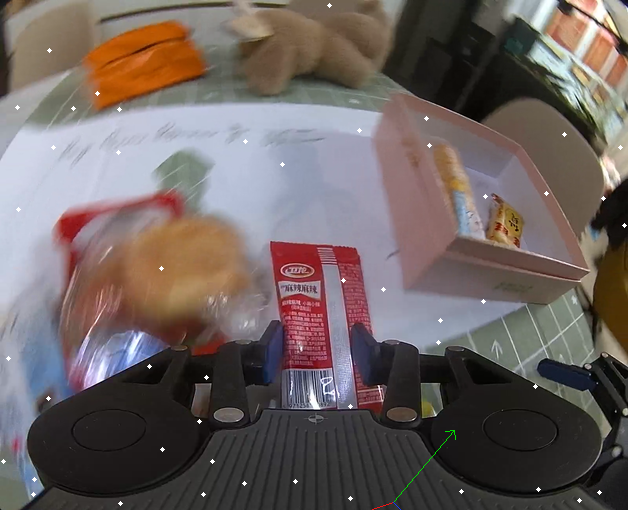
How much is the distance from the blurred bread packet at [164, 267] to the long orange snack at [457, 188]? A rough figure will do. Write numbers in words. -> Two hundred thirty-seven millimetres.
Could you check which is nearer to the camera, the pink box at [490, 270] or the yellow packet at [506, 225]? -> The pink box.
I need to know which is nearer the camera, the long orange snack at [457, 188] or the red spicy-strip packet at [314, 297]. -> The red spicy-strip packet.
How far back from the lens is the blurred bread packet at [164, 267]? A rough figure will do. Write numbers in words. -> One hundred thirty-one millimetres.
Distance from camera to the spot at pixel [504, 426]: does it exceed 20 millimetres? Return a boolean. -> True
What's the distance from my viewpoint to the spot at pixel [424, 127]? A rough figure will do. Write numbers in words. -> Two hundred eighty-five millimetres.
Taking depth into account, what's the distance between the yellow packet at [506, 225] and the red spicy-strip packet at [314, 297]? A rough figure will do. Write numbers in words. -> Two hundred twenty millimetres.
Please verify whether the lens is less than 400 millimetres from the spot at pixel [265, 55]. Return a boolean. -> True
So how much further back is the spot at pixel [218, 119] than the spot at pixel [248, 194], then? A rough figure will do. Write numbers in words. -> Forty-eight millimetres.
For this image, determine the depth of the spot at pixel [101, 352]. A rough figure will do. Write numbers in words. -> One hundred fifteen millimetres.
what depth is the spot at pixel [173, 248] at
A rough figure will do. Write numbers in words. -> One hundred thirty-seven millimetres.
